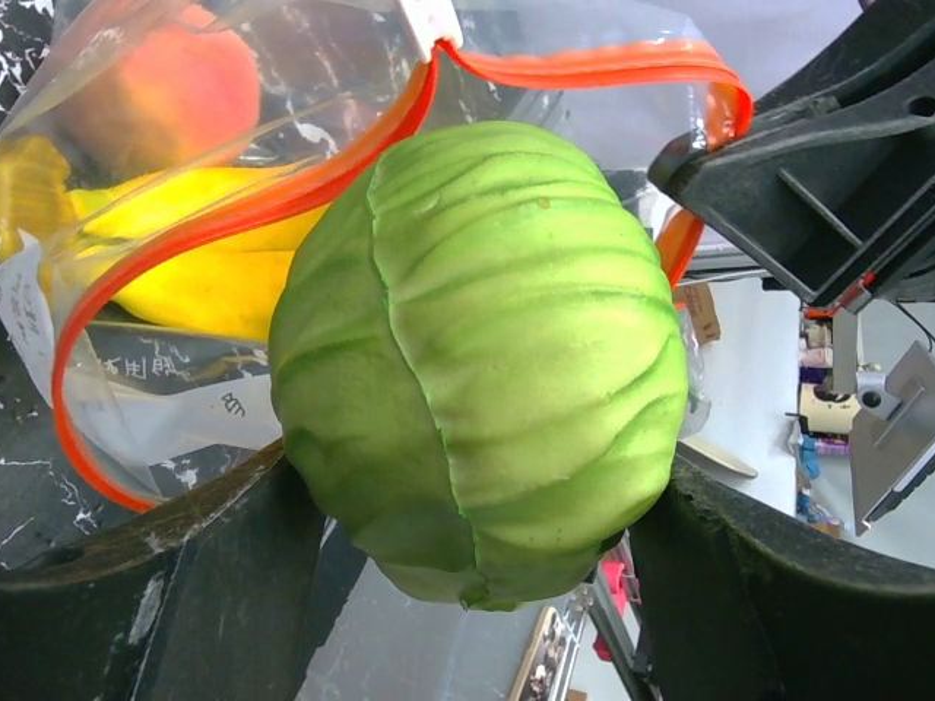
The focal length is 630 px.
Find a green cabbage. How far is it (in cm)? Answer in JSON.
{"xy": [478, 365], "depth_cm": 9.1}
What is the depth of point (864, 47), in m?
0.20
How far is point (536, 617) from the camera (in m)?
0.70
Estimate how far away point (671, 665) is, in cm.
10.0
